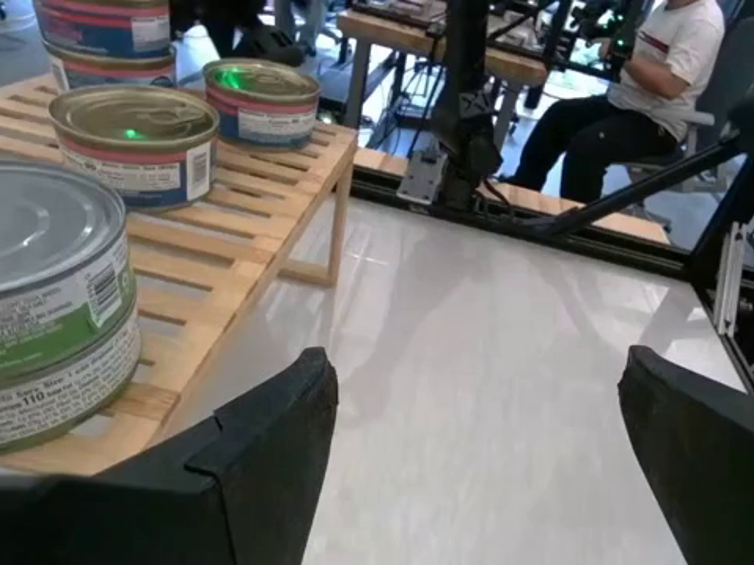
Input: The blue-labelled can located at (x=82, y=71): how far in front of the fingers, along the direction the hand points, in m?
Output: 0.278 m
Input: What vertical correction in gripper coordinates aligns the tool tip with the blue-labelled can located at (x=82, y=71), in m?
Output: up 0.077 m
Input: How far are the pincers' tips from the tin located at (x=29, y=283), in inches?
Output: 5.0 in
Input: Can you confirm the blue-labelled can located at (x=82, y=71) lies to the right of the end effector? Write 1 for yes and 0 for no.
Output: 0
